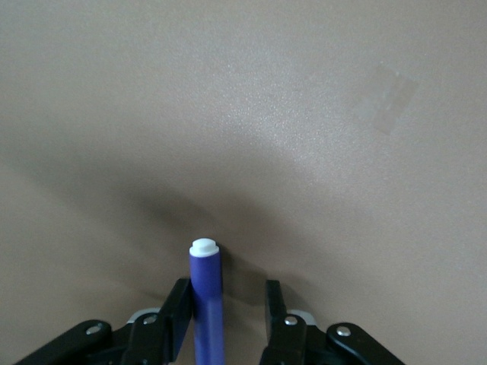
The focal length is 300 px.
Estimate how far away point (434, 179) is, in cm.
14.9
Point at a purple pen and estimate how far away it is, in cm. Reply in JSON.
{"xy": [205, 264], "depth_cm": 14.3}
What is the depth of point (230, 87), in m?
0.14
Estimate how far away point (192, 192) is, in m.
0.15
